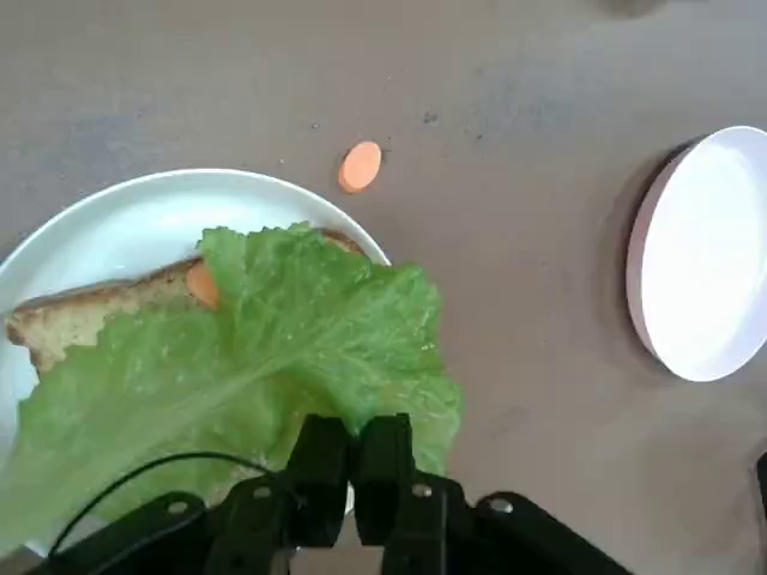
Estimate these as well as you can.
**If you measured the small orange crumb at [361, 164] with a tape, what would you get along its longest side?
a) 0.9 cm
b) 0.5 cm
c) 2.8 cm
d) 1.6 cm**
c) 2.8 cm

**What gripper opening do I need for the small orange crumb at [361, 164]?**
1.7 cm

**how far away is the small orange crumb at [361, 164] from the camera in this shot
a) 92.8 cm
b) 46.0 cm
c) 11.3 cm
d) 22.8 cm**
d) 22.8 cm

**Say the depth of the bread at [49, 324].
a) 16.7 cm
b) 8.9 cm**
a) 16.7 cm

